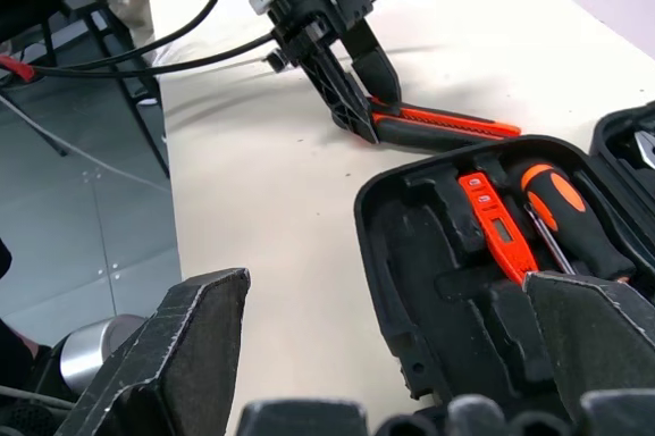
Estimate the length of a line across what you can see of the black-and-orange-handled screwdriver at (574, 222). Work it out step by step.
Real span ≈ 2.4 cm
Edges: (555, 237), (592, 209)
Span in pixels = sqrt((592 - 555)^2 + (237 - 209)^2) = 46 px
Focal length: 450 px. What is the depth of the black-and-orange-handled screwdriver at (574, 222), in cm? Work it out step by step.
Distance from the camera = focal length * real span / span in pixels = 450 * 2.4 / 46 = 23.5 cm
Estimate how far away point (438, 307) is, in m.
0.23
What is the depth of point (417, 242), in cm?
25.5
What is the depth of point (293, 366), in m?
0.23
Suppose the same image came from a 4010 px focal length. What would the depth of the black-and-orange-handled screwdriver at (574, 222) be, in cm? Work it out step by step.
Distance from the camera = focal length * real span / span in pixels = 4010 * 2.4 / 46 = 209.2 cm
